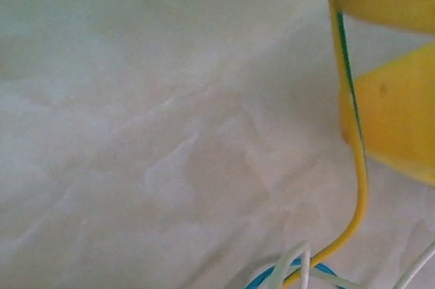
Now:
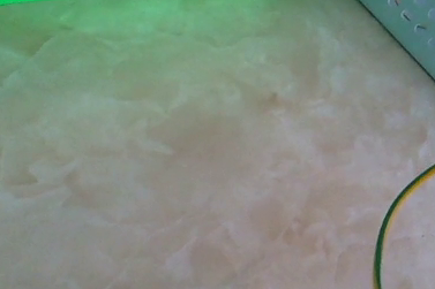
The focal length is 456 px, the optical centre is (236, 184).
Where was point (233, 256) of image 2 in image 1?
[263, 164]
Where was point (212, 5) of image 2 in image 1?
out of view
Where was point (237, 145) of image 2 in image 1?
out of view
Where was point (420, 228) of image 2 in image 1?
out of view
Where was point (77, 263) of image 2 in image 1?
out of view
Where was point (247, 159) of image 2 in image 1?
out of view
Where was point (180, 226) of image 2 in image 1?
[170, 111]
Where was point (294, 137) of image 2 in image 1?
out of view
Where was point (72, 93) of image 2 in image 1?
out of view
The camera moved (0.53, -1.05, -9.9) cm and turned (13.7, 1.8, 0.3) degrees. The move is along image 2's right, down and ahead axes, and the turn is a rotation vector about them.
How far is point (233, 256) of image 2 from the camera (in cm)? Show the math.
In image 1: (263, 164)
Lens distortion: small
Without the rotation = (263, 164) rotated by (-13.7, -1.8, -0.3) degrees = (249, 274)
Parallax in y = 274 − 256 = 18 px
Pixels from centre = 274 − 184 = 90 px
Depth = (focal length × move down − pixels from centre × move ahead) / parallax = (456 × (-1.05) − 90 × (-9.9)) / 18 = (-478.8 − (-891)) / 18 = 412.2 / 18 = 22.9 cm
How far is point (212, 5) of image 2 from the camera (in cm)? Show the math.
In image 1: out of view, so can't triangulate
Depth ≈ 30.8 cm
